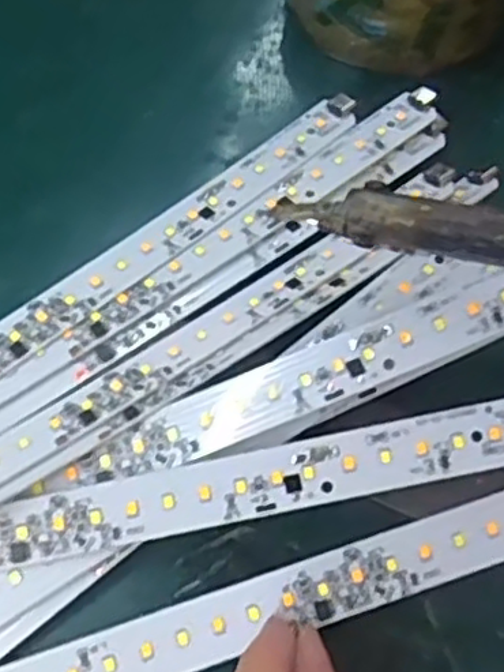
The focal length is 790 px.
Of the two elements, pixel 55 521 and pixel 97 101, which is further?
pixel 97 101

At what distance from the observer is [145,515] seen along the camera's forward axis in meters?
0.219

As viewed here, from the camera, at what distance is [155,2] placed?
331 millimetres

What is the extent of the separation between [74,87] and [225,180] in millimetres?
85

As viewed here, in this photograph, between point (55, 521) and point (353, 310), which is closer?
point (55, 521)

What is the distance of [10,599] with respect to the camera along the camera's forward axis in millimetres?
218

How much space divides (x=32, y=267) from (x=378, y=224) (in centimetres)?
13.3

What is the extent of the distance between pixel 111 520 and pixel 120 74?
7.20 inches

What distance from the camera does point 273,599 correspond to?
223 millimetres

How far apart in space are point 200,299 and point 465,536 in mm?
106

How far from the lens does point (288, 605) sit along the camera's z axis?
222 millimetres

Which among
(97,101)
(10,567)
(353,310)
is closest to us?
(10,567)

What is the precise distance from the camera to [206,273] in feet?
0.838

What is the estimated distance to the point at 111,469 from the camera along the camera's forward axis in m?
0.223

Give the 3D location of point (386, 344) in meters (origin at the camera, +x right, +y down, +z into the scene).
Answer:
(0.038, 0.002, 0.224)

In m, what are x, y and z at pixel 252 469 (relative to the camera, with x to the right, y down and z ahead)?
(0.000, 0.036, 0.221)

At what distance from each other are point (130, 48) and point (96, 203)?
77mm

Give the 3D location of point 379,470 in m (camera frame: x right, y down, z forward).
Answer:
(0.035, 0.036, 0.219)

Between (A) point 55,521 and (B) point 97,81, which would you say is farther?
(B) point 97,81

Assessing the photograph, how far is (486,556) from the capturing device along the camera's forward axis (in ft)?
0.740

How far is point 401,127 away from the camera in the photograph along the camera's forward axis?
0.918 feet

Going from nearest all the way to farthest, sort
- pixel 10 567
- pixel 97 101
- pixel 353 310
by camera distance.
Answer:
pixel 10 567
pixel 353 310
pixel 97 101

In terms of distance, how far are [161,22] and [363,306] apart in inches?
6.44
